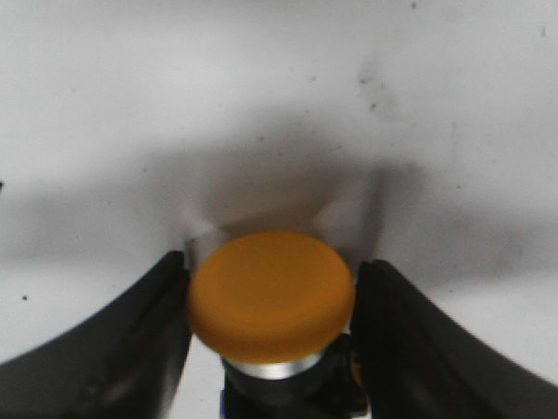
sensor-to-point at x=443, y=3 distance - 9.3 centimeters.
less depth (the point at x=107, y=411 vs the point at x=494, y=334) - The point at x=107, y=411.
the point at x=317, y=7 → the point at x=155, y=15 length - 3.3 centimeters.
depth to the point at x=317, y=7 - 9.2 centimeters.
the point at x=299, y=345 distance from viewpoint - 9.2 centimeters.
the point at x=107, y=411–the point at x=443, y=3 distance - 9.5 centimeters.
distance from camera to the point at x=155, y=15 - 9.1 centimeters.
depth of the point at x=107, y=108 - 9.9 centimeters.
